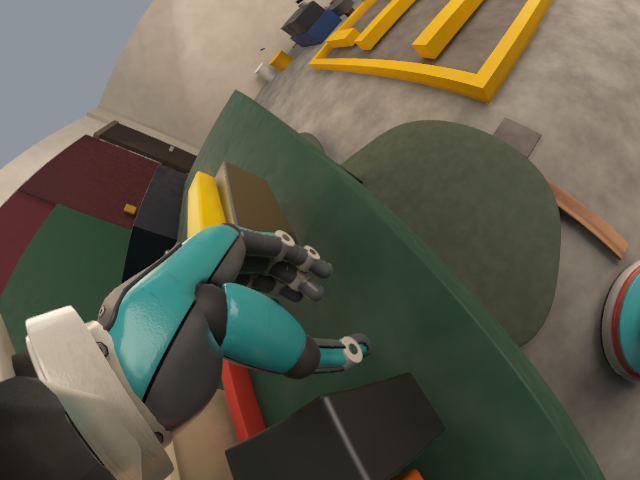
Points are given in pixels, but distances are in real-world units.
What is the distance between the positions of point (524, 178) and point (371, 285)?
3.202ft

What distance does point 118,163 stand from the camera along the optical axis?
7.954ft

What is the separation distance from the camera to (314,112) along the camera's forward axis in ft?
7.54

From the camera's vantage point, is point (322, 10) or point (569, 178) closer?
point (569, 178)

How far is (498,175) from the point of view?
0.79m

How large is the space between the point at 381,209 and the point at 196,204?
0.13 meters

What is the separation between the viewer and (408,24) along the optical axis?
5.165 feet

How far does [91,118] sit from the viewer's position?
2813 mm

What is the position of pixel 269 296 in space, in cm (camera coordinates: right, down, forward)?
(-4.6, 5.2, 22.1)

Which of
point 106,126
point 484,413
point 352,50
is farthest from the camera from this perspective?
point 106,126

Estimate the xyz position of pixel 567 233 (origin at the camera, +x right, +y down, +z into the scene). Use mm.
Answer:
(932, -24, 608)

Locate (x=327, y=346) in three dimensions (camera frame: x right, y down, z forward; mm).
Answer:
(2, 34, 75)

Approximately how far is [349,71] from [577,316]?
2536mm

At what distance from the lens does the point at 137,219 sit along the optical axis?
0.66 m

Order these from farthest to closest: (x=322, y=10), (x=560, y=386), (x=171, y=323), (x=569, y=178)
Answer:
(x=322, y=10) → (x=569, y=178) → (x=560, y=386) → (x=171, y=323)

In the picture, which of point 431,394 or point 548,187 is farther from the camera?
point 548,187

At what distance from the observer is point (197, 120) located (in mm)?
4327

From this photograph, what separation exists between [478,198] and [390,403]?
100.6 centimetres

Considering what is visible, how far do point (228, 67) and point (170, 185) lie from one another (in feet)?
14.78

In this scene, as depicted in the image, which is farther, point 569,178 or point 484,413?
point 569,178

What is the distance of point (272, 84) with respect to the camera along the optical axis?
3.95m

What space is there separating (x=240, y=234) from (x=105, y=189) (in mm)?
3005

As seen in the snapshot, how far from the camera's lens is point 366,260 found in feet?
0.50
